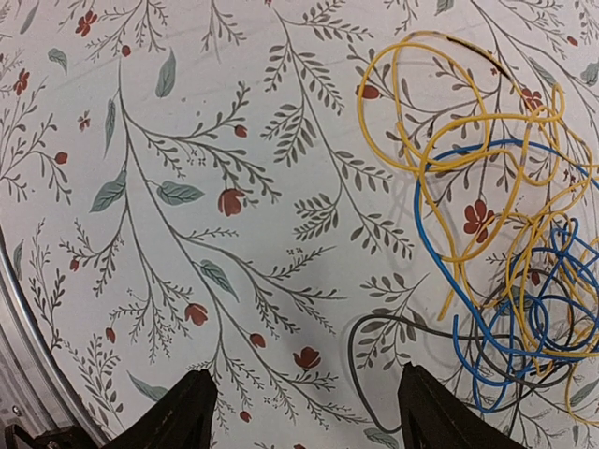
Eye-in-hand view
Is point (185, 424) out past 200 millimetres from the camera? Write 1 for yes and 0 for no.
0
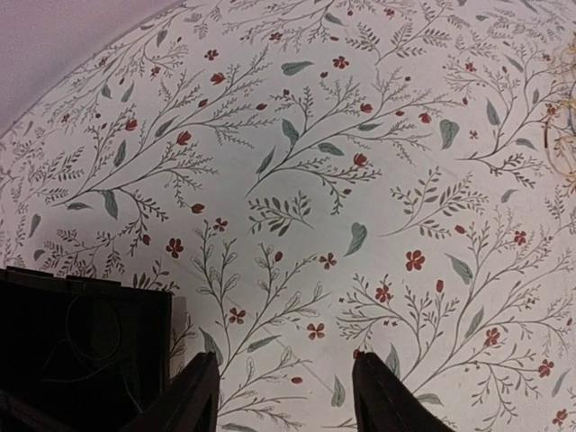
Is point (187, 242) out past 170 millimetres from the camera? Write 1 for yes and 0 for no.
1
